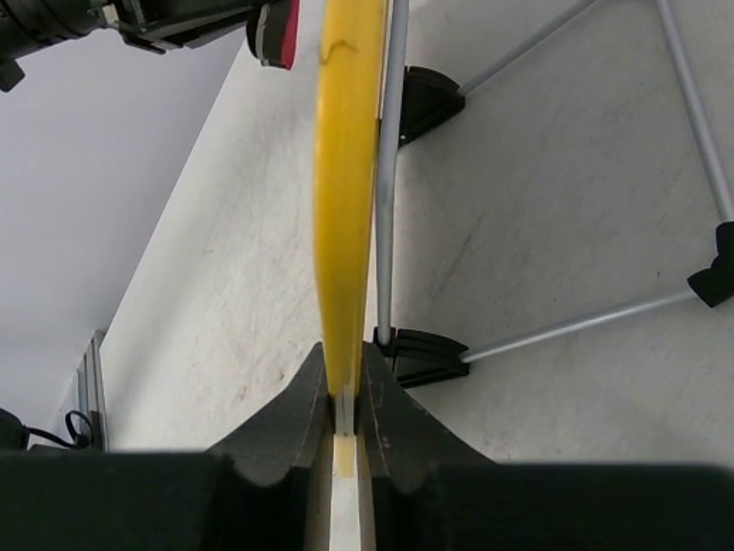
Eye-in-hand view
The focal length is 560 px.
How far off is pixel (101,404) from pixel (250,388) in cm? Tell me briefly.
~40.2 centimetres

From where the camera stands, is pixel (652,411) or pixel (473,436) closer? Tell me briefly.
Pixel (652,411) is nearer.

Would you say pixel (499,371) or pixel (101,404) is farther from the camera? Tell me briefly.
Pixel (101,404), it's more distant.

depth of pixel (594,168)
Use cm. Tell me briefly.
It's about 21.5 centimetres away.

